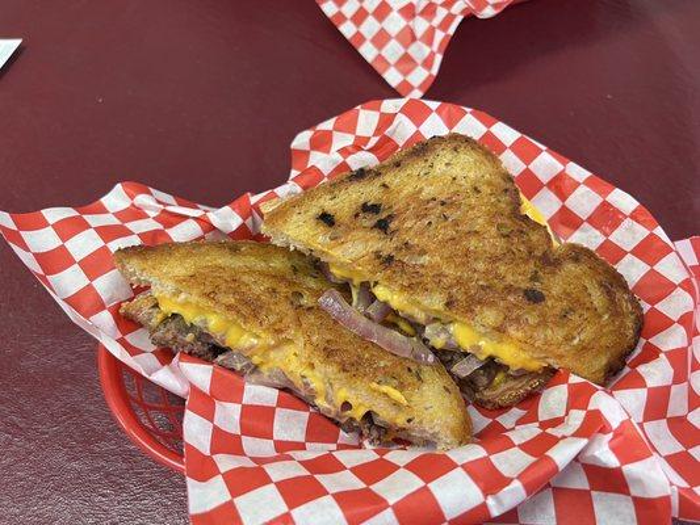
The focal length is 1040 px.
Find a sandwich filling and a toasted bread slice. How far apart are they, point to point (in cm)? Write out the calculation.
Sandwich filling: pixel (258, 360), depth ≈ 38.4 cm
Toasted bread slice: pixel (465, 257), depth ≈ 38.9 cm
Offset in the image plane ≈ 8.6 cm
Depth offset = 38.9 − 38.4 = 0.5 cm
Straight-line distance = √(offset in the image plane² + depth offset²) = √(8.6² + 0.5²) = 8.6 cm
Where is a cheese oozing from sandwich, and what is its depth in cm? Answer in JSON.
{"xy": [272, 355], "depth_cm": 38.3}
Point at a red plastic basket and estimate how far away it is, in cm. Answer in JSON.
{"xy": [143, 411], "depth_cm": 40.1}
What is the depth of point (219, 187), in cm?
50.1
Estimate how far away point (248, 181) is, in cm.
50.2
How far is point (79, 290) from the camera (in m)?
0.406
